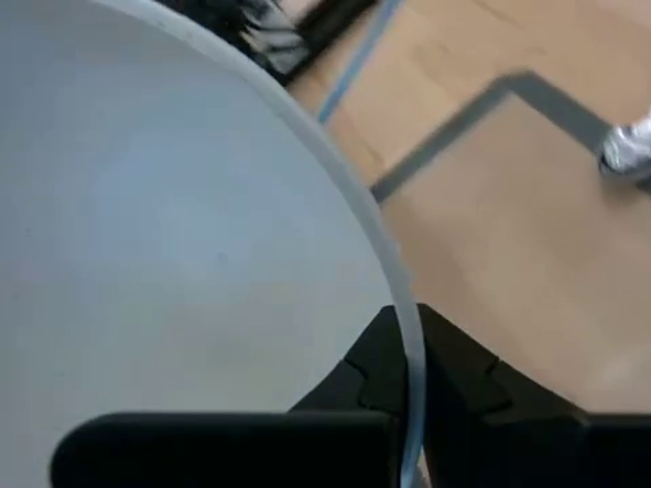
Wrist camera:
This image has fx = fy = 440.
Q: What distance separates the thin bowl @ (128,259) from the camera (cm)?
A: About 13.1cm.
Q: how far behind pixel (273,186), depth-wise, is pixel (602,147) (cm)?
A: About 20.9cm.
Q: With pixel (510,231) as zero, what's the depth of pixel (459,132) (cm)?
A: About 6.3cm.
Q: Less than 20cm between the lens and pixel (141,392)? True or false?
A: True.
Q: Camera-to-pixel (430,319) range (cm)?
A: About 9.3cm.
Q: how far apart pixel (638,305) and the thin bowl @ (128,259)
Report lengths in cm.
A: About 29.7cm.
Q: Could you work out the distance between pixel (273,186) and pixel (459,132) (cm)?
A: About 33.5cm.
